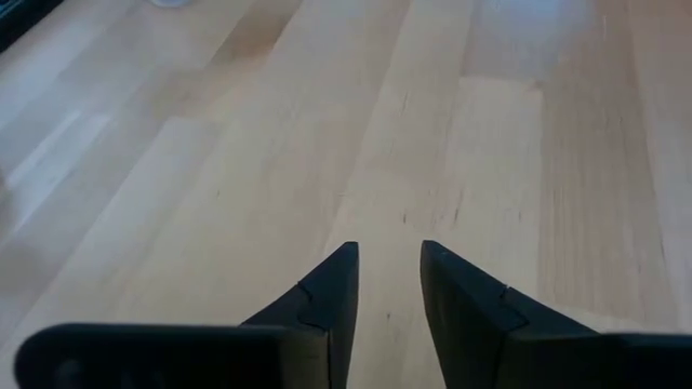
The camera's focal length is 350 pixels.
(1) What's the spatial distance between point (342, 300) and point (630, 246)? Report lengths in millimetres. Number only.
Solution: 142
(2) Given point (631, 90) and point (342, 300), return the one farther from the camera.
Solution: point (631, 90)
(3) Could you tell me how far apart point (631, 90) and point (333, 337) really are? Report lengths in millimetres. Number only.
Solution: 220
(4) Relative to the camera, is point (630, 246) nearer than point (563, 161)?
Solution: Yep.
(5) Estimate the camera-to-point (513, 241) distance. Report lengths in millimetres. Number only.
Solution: 157
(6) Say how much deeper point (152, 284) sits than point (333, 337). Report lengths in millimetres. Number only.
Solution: 106
